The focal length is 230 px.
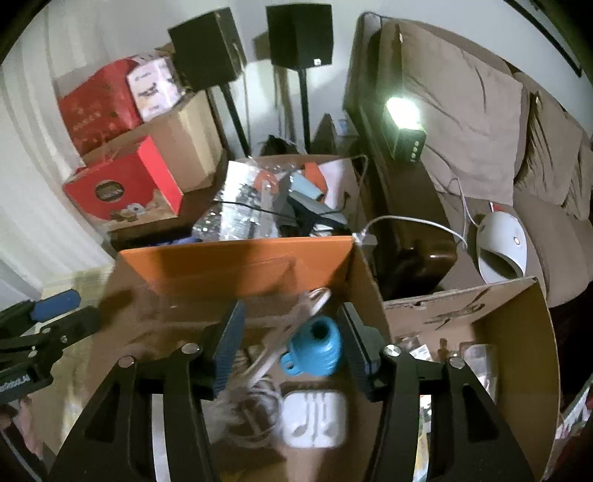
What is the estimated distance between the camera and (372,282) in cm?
15.4

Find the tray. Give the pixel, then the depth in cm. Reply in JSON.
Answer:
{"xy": [208, 292], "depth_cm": 23.8}

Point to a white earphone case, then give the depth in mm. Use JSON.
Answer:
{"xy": [315, 419], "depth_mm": 160}

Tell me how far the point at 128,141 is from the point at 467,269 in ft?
2.939

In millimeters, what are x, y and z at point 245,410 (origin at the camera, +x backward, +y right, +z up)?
(-171, -43, -155)

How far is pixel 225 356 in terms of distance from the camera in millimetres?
80

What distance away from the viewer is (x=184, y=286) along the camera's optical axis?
22.9 centimetres

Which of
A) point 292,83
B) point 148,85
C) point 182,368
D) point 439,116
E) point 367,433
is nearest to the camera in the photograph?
point 182,368

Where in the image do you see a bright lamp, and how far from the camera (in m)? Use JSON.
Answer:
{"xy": [401, 111], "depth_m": 0.360}

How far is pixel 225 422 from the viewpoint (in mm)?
167

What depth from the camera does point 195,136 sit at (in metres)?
0.525

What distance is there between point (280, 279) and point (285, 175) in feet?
1.338

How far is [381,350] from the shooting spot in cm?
7.4

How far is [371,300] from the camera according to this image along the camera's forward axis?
0.159 metres

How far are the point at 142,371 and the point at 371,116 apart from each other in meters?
0.682

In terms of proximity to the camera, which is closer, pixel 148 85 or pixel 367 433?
pixel 367 433

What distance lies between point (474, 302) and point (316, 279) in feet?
0.619

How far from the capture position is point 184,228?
0.581 m

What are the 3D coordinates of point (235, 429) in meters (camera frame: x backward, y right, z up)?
(-0.161, -0.052, -0.174)

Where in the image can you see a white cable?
(259, 370)

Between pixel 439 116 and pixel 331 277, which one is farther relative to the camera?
pixel 439 116
